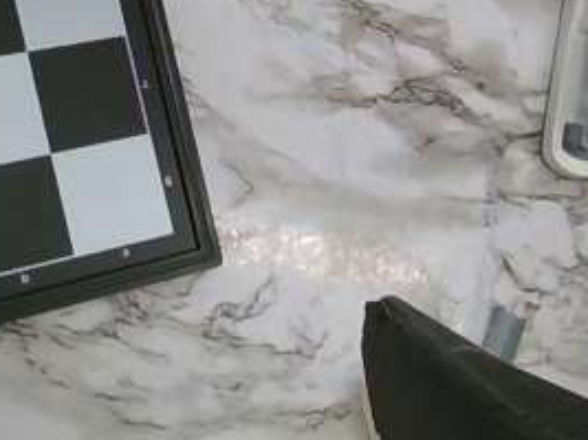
Distance from camera to the point at (567,267) minus distance to the point at (157,179): what is it? 4.0in.
Please tell me the depth of the point at (133,306) as seen from the camera. 12.3in.
Taking depth into account, what's the distance between the point at (452,185) and the point at (212,174)? 4.2in.
